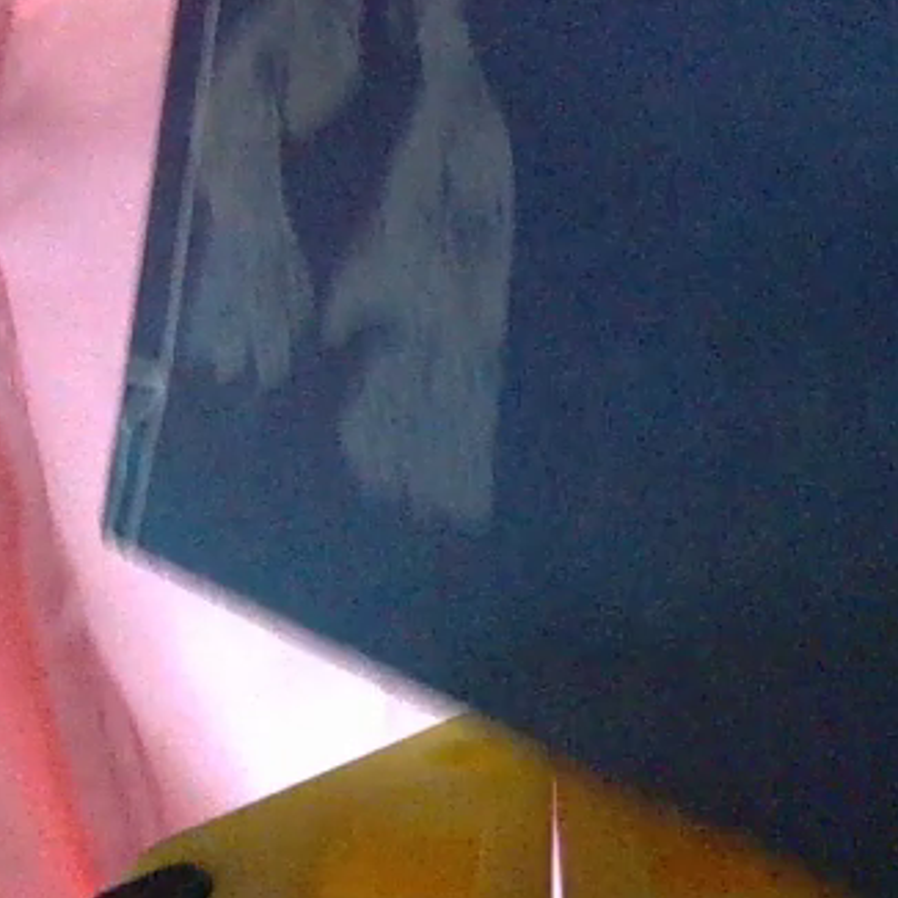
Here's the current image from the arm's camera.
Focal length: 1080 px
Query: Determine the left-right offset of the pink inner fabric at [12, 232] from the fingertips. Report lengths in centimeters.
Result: 10.4 centimetres to the left
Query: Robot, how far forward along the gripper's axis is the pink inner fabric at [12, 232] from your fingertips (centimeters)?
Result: 12.7 centimetres
